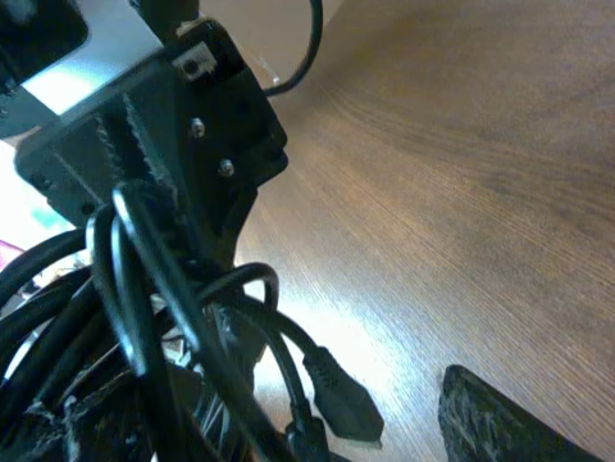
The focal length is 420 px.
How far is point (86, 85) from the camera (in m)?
0.162
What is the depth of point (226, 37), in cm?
16.7
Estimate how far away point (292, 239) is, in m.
0.519
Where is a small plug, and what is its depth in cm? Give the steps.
Location: (344, 402)
Edge pixels: (320, 410), (362, 385)
Apparent span = √((362 − 320)² + (410 − 385)²) = 49 px
Physical span ≈ 1.8 cm
Depth = focal length × physical span ÷ apparent span = 420 × 1.8 ÷ 49 = 15.4 cm
